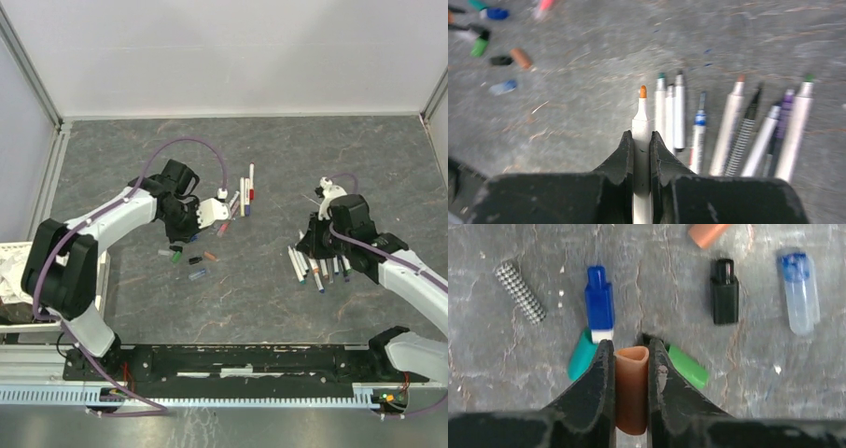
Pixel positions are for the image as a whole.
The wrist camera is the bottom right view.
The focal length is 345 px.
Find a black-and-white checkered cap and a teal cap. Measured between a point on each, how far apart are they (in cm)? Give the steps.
Black-and-white checkered cap: pixel (519, 293), depth ≈ 17.9 cm
Teal cap: pixel (580, 355), depth ≈ 19.4 cm
Offset in the image plane ≈ 4.5 cm
Depth offset = 19.4 - 17.9 = 1.5 cm
Distance = sqrt(offset in the image plane^2 + depth offset^2) = sqrt(4.5^2 + 1.5^2) = 4.7 cm
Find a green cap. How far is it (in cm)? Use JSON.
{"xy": [688, 366], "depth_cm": 19.3}
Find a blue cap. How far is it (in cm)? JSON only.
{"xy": [599, 300], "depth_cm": 17.6}
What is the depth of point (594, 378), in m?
0.099
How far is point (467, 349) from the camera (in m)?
0.207
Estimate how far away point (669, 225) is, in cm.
16.7
